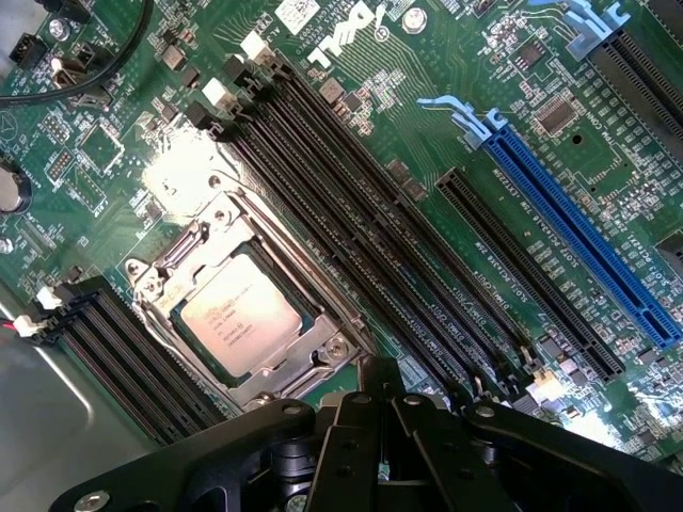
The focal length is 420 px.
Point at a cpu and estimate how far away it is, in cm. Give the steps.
Position in the image: (238, 317)
Endpoints: (212, 287), (272, 351)
Apparent size = √((272 - 212)² + (351 - 287)²) = 88 px
True size ≈ 3.6 cm
Distance = focal length × true size / apparent size = 420 × 3.6 / 88 = 17.2 cm
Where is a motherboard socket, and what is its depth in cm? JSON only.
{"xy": [228, 262], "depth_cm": 16.6}
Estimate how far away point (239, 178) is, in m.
0.16
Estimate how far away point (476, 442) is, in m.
0.10
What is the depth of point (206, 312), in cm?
17.2
